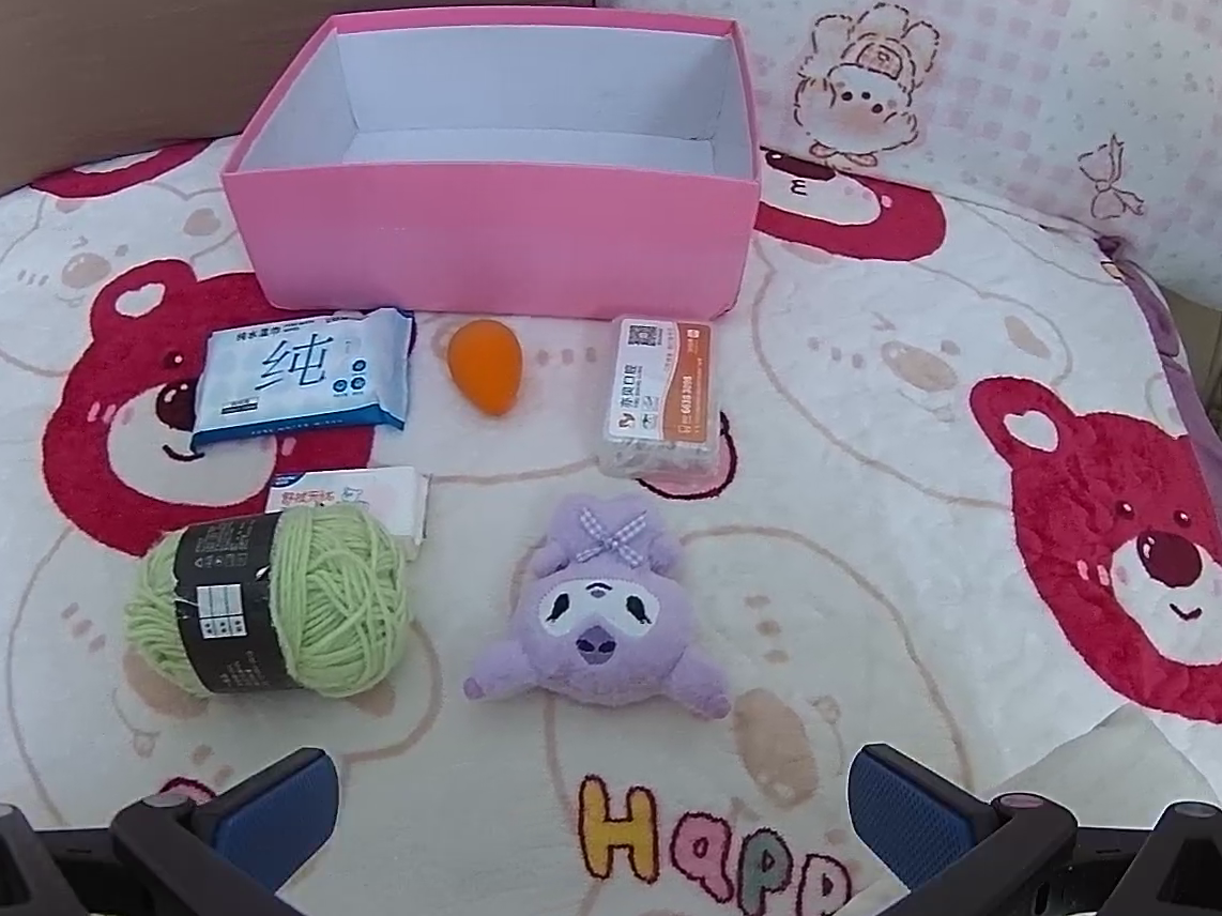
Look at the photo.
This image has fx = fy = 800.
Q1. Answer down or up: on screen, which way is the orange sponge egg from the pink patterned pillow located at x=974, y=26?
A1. Down

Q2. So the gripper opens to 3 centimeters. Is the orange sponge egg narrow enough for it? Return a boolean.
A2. False

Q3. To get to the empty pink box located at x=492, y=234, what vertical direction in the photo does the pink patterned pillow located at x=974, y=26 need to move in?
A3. Down

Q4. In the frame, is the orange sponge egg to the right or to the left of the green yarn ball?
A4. Right

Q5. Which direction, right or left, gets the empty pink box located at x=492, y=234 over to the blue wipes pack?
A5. Left

